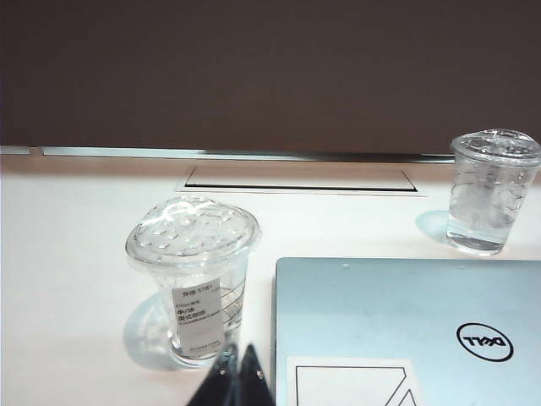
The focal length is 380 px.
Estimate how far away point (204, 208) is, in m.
0.302
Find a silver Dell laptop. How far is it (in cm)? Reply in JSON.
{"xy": [444, 331], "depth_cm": 31.4}
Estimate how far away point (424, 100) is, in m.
0.683
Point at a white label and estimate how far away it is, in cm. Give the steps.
Location: (198, 304)
Opposite edges: (177, 321), (222, 314)
Size in the image = sqrt((222 - 177)^2 + (321 - 314)^2) = 46 px
Real size: about 3.2 cm
Distance = focal length * real size / size in the image = 380 * 3.2 / 46 = 26.4 cm
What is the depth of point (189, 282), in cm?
25.7
